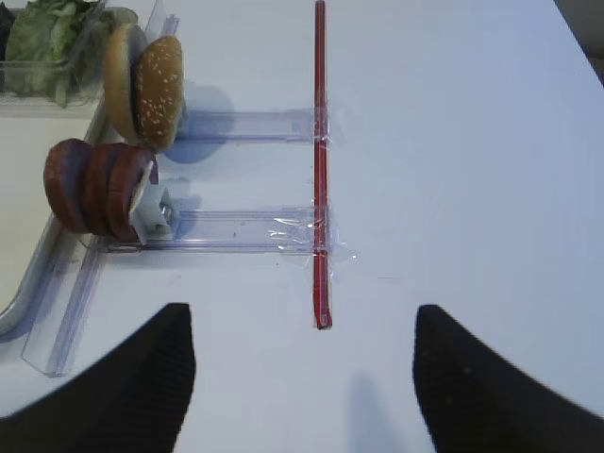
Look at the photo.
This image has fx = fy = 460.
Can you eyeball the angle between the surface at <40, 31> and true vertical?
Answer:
61°
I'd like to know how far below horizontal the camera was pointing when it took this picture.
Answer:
55°
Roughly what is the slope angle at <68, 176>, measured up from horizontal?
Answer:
54°
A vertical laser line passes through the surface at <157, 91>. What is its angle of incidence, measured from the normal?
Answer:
47°
